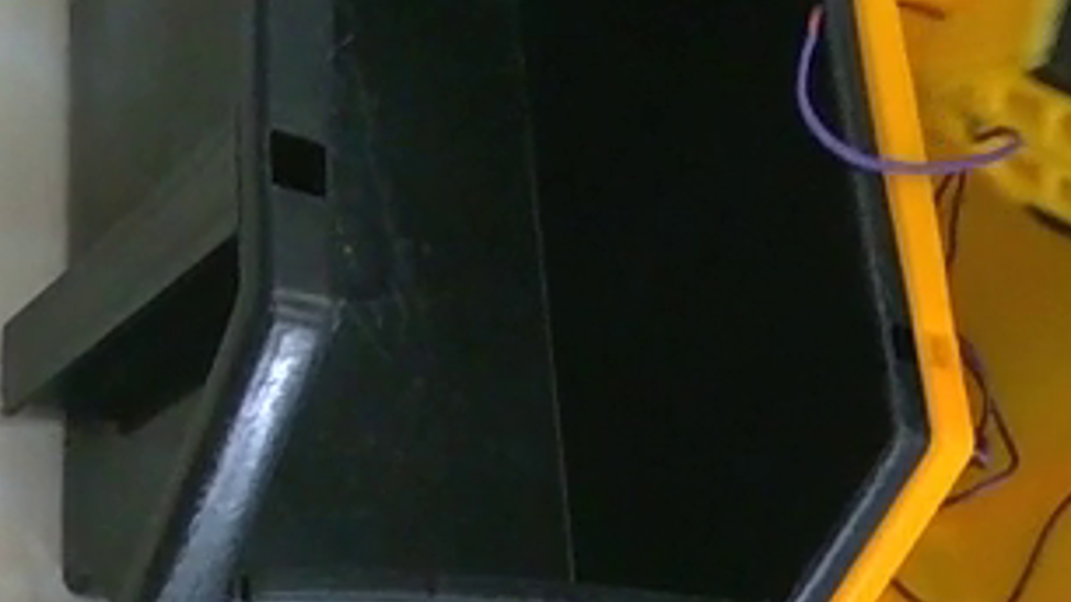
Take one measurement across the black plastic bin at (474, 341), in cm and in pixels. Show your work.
Actual size ≈ 12.5 cm
Edge pixels: (73, 195), (853, 174)
Apparent size = √((853 − 73)² + (195 − 174)²) = 780 px
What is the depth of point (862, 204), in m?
0.227
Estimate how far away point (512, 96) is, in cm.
29.0
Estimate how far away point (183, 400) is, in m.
0.166
